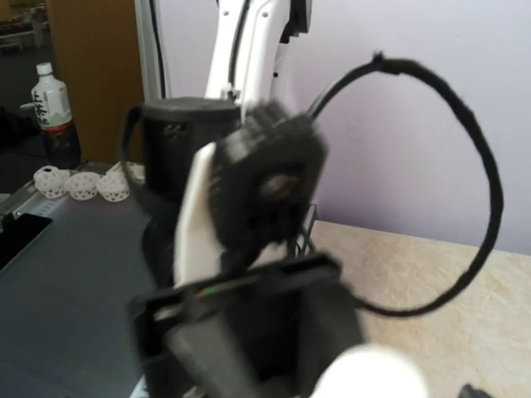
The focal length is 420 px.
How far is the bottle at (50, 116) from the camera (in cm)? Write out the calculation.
True size ≈ 7.1 cm
Endpoints: (37, 120), (71, 112)
Size in the image = √((71 - 37)² + (120 - 112)²) = 35 px
Depth = focal length · true size / size in the image = 420 · 7.1 / 35 = 85.2 cm
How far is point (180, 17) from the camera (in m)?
0.650
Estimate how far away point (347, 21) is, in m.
0.593
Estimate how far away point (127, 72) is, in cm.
132.8
